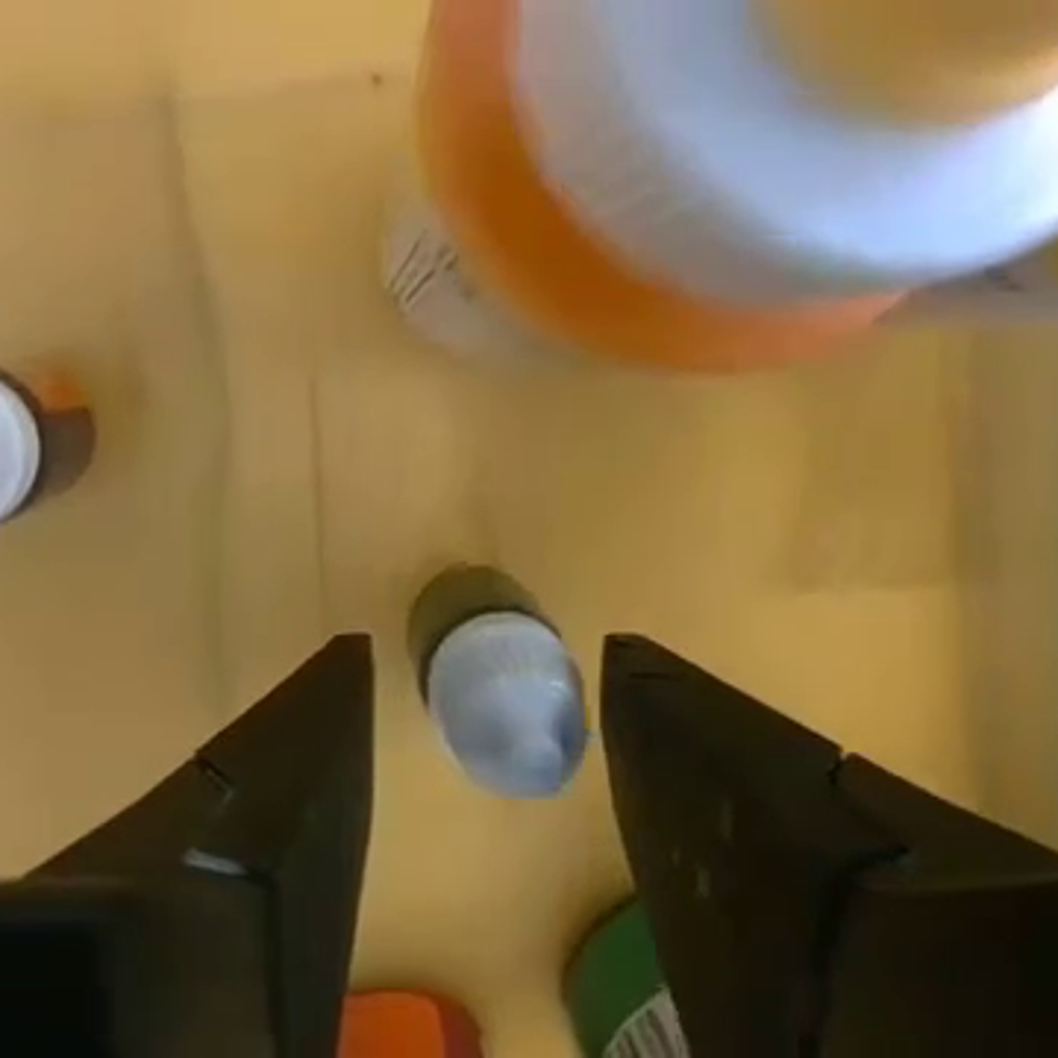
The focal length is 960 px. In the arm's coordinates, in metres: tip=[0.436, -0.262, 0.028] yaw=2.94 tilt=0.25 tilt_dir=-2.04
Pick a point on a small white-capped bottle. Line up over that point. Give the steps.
Small white-capped bottle: at (501, 680)
Going straight down, the gripper lands at: (505, 684)
Error right in the picture ≈ -0.003 m
Error up in the picture ≈ 0.004 m
Picture right, in the arm's axes = (cos(yaw), sin(yaw)) = (cos(2.94), sin(2.94)) = (-0.980, 0.200)
Picture up, in the arm's axes = (-sin(yaw), cos(yaw)) = (-0.200, -0.980)
Move = error right * picture right + error up * picture up = -0.003 * (-0.980, 0.200) + 0.004 * (-0.200, -0.980) = (0.002, -0.005) m
New position = tip + move = (0.436, -0.262) + (0.002, -0.005) = (0.438, -0.267) m
Length of the move = sqrt(0.002^2 + (-0.005)^2) = 0.005 m
Already lined up (within 0.02 m)? 0.005 < 0.02, so yes
